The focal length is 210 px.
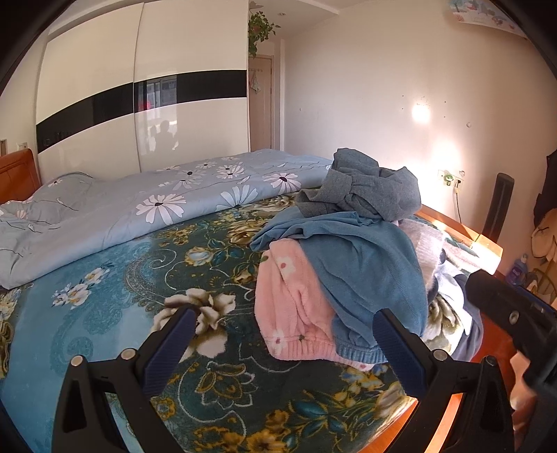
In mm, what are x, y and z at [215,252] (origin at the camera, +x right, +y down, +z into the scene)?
(-158, 16, 494)

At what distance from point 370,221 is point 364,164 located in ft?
0.496

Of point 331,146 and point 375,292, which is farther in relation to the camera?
point 331,146

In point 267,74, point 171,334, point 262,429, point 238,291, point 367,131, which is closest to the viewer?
point 171,334

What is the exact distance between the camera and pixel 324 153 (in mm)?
2564

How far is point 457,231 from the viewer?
552 millimetres

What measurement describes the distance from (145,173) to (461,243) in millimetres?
1752

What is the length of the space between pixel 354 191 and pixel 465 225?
64.63 inches

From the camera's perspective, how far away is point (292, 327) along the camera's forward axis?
26.6cm

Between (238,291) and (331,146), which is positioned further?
(331,146)

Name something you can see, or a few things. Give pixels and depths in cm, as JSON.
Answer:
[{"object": "grey sweater", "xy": [366, 190], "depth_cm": 29.8}, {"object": "blue garment", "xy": [362, 265], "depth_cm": 25.3}, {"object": "white wardrobe", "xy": [146, 91], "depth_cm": 113.6}, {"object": "teal floral blanket", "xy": [115, 289], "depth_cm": 37.6}, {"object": "light blue daisy duvet", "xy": [139, 209], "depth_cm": 61.5}]

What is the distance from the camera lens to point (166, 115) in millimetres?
1347

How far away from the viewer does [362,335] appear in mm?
216

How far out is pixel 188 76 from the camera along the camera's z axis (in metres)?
1.248

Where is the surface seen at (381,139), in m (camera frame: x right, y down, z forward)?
(0.969, -1.038, 1.753)

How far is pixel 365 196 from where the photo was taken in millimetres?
295

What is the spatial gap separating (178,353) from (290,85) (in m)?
3.562

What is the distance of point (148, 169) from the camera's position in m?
1.492
